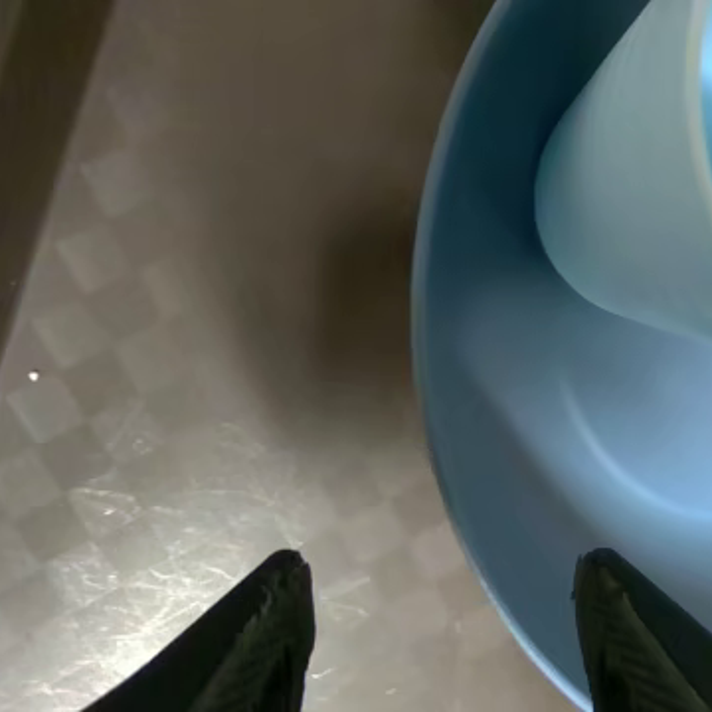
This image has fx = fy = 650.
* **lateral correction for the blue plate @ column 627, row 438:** right
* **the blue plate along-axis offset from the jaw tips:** 7 cm
